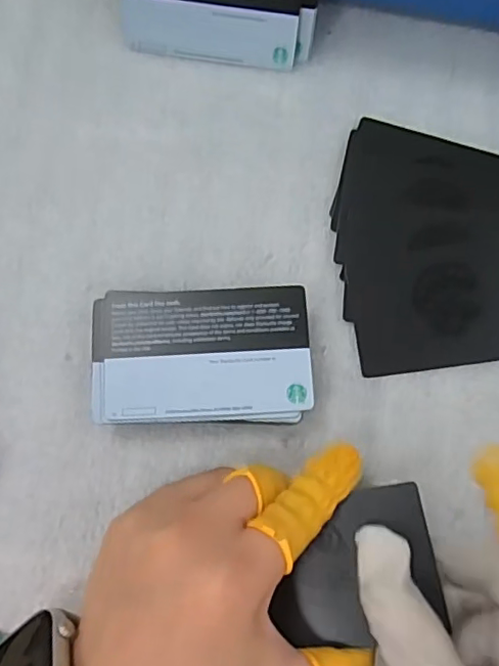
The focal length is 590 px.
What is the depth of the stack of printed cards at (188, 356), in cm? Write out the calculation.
Edge pixels: (90, 357), (311, 356)
True size ≈ 9.5 cm
Size in the image = √((311 - 90)² + (357 - 356)²) = 221 px
Distance from the camera = focal length · true size / size in the image = 590 · 9.5 / 221 = 25.4 cm
